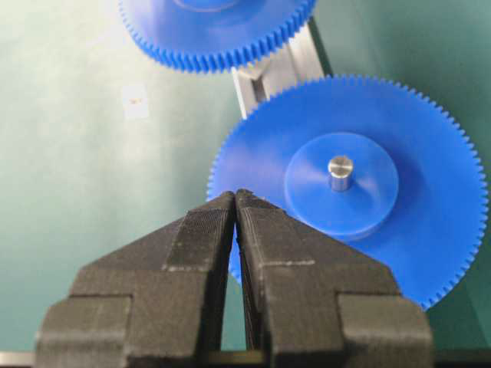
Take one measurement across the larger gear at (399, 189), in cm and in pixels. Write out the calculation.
Real span ~ 14.3 cm
Endpoints: (252, 114), (483, 232)
Span in pixels = sqrt((483 - 252)**2 + (232 - 114)**2) = 259 px
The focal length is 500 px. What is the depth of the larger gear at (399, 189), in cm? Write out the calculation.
Depth = focal length * real span / span in pixels = 500 * 14.3 / 259 = 27.6 cm
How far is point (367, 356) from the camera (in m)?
0.067
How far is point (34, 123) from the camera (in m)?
0.399
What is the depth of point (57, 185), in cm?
37.2
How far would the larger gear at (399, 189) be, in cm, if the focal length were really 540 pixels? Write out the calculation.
Depth = focal length * real span / span in pixels = 540 * 14.3 / 259 = 29.8 cm
